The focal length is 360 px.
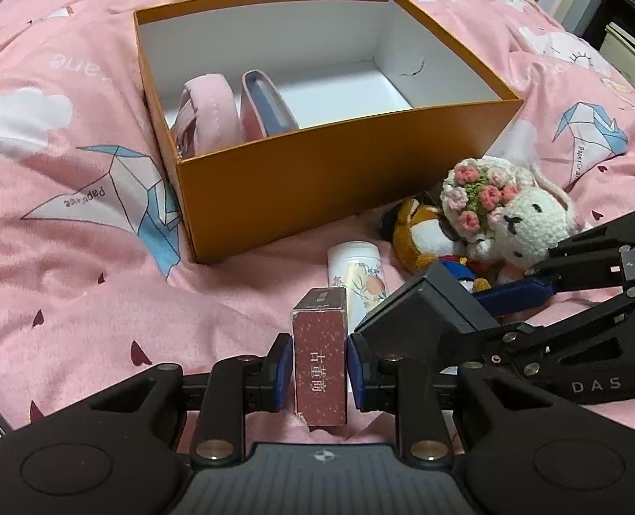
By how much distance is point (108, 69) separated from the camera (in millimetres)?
261

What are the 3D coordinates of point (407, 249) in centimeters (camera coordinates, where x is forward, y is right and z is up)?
(28.1, 7.1, 0.7)

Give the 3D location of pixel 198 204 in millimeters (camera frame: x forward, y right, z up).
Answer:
(207, -70, 31)

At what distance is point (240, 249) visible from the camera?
0.276 m

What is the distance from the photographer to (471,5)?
25.73 inches

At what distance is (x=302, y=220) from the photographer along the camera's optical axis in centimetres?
28.5

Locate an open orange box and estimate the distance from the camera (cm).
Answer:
(345, 184), 26.8 cm

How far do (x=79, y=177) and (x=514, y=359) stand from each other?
272 mm

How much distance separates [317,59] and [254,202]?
0.272 meters

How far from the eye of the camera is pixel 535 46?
465mm

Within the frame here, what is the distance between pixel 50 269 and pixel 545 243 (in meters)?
0.292

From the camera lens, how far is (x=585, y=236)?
0.176 m

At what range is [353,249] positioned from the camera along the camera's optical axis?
11.45 inches

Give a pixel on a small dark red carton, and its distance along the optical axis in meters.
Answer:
[321,360], 0.151 meters

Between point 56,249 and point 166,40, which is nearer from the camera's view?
point 56,249

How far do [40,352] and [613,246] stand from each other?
0.955ft

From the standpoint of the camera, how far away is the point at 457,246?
0.268 m

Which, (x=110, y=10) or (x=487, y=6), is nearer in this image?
(x=110, y=10)

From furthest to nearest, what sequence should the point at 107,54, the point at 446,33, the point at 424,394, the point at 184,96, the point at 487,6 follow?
1. the point at 487,6
2. the point at 446,33
3. the point at 107,54
4. the point at 184,96
5. the point at 424,394
